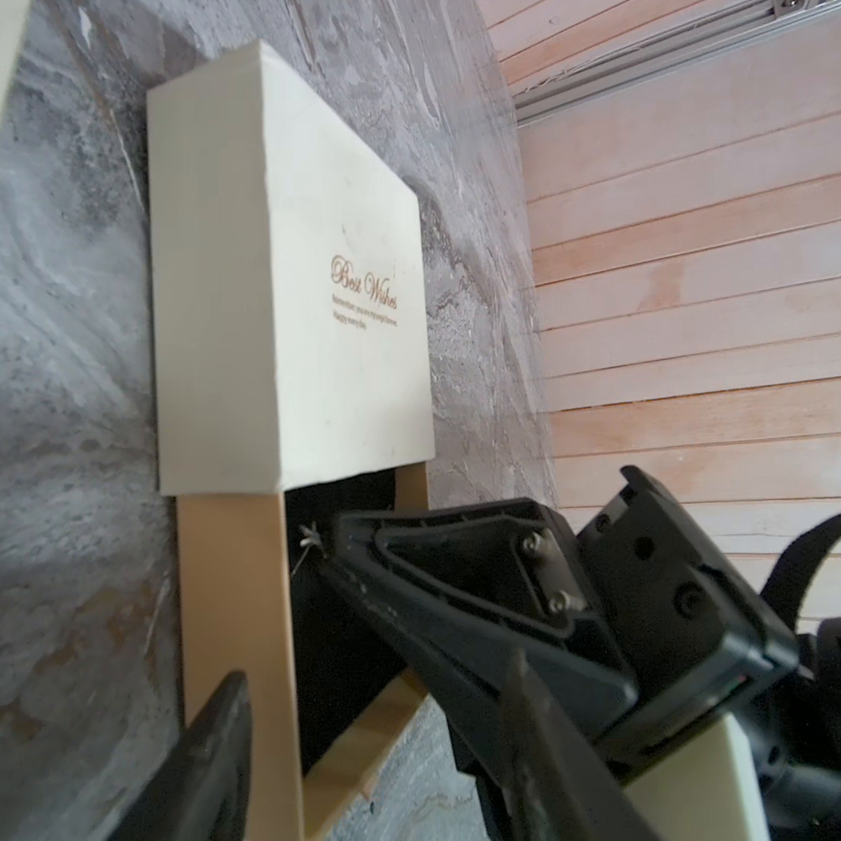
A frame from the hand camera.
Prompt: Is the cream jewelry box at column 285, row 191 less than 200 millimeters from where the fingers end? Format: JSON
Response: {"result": true}

